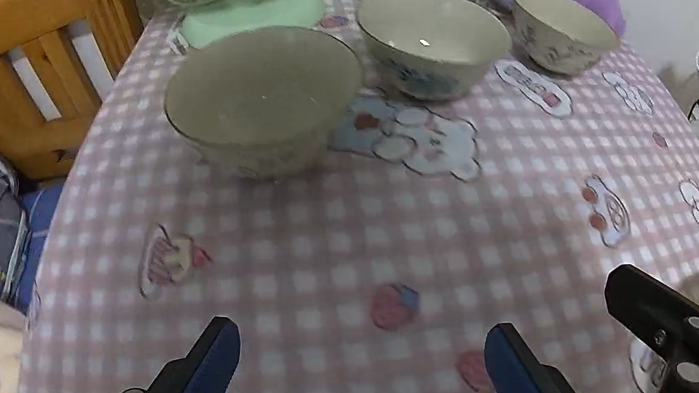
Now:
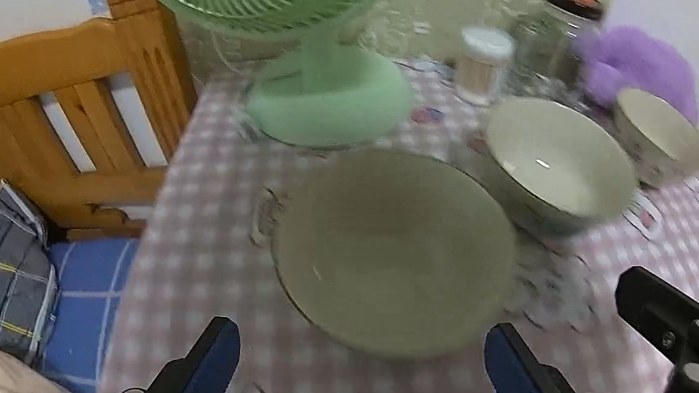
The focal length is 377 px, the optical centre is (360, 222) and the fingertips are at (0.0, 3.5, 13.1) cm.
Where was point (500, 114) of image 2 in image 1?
[377, 1]
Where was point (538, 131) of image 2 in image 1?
[418, 14]
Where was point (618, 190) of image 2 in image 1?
[493, 51]
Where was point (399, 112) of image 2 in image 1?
[310, 21]
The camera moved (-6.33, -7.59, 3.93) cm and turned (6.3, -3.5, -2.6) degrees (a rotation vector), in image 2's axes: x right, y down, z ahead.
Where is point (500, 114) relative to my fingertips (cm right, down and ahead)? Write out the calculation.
Match in image 1: (377, 1)
Lens distortion: too large to triangulate
Depth by eye ~ 26.3 cm
Right of the camera ~ 10.6 cm
Down from the camera ~ -8.2 cm
Offset = (right, down, depth) - fingertips = (10.6, -8.2, 26.3) - (0.0, 3.5, 13.1) = (10.6, -11.7, 13.2) cm
If I closed now, would that point be between the fingertips? no
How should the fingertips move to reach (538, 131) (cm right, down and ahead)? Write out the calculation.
Match in image 1: (418, 14)
Lens distortion: too large to triangulate
Depth by eye ~ 27.7 cm
Right of the camera ~ 14.6 cm
Down from the camera ~ -7.5 cm
Offset = (right, down, depth) - fingertips = (14.6, -7.5, 27.7) - (0.0, 3.5, 13.1) = (14.6, -11.0, 14.6) cm
If I closed now, would that point be between the fingertips? no
